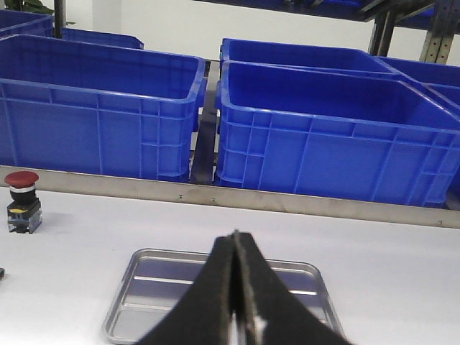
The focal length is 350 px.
Tell me the horizontal and vertical moves to align the end effector with the silver-grey tray near column 159, row 277.
Left: 8.6 cm, down: 20.1 cm.
At what distance from the camera does the silver-grey tray near column 159, row 277 appear?
41.9 cm.
